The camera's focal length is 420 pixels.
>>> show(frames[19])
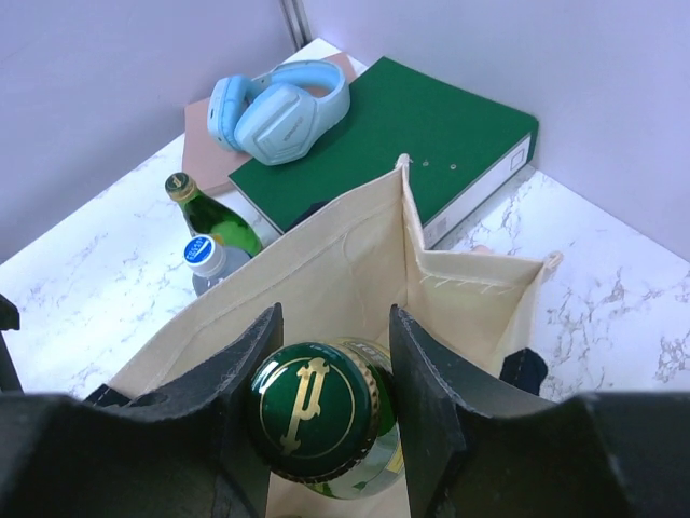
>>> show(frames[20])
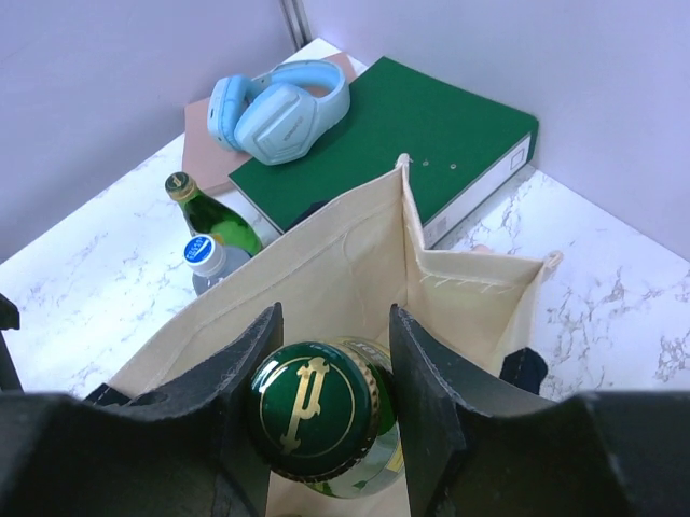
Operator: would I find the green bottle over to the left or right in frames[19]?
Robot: left
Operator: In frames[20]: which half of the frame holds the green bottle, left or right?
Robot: left
